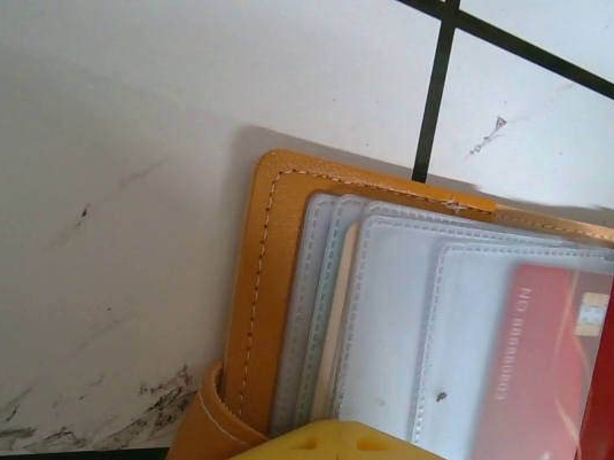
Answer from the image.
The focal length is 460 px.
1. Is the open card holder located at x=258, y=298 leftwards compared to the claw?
Yep
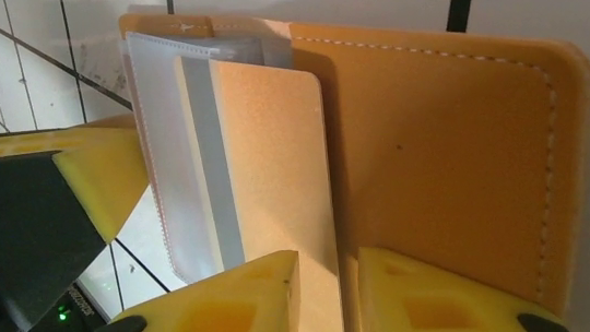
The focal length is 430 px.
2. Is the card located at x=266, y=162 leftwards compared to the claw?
Yep
